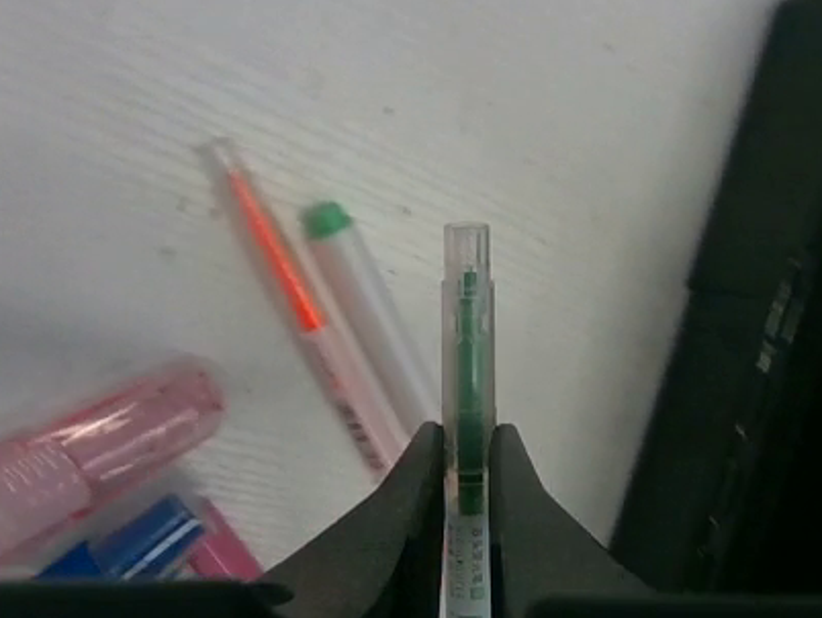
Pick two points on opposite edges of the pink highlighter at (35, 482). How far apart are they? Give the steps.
True size ~ 2.5 cm
Edge pixels: (12, 433), (58, 529)
Size in pixels = sqrt((58 - 12)**2 + (529 - 433)**2) = 106 px
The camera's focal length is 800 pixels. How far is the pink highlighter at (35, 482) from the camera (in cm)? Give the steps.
Depth = focal length * true size / size in pixels = 800 * 2.5 / 106 = 18.9 cm
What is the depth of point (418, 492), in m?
0.112
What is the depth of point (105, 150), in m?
0.189
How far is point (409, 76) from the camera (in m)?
0.220
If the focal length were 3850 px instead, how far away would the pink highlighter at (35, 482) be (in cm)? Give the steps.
Depth = focal length * true size / size in pixels = 3850 * 2.5 / 106 = 90.8 cm
